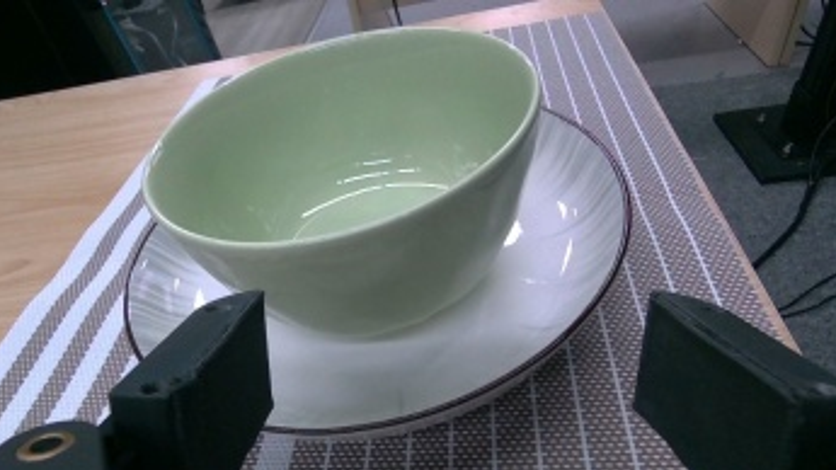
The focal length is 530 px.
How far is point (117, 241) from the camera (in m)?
0.27
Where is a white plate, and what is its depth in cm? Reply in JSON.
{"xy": [379, 386], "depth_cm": 16.7}
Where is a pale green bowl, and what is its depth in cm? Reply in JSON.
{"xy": [335, 175], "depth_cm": 22.0}
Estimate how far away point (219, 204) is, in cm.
18.8
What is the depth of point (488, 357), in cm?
16.4
